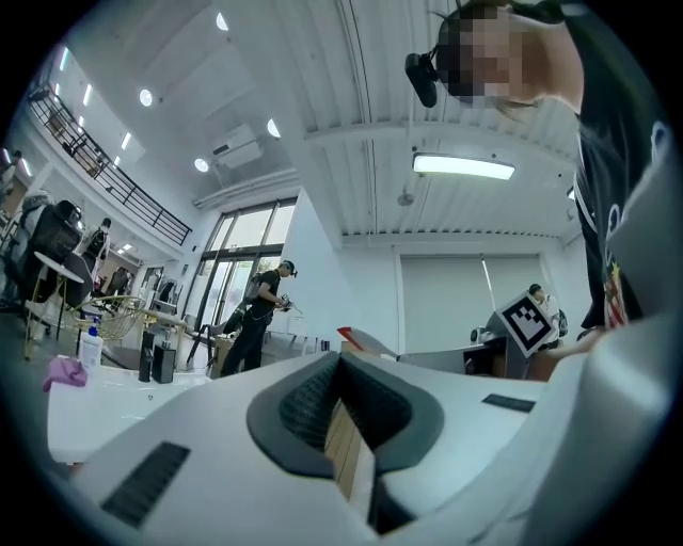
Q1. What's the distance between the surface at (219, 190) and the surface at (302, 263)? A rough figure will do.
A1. approx. 17 feet

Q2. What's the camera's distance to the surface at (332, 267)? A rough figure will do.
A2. approx. 10 feet

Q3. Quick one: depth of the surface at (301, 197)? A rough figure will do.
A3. approx. 13 feet

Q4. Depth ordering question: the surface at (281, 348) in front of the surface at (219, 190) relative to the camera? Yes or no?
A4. yes

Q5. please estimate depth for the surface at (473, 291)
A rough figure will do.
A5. approx. 8 feet

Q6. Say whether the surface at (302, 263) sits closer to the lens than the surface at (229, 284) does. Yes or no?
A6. yes

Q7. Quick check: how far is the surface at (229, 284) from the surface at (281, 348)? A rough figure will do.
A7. approx. 8 feet

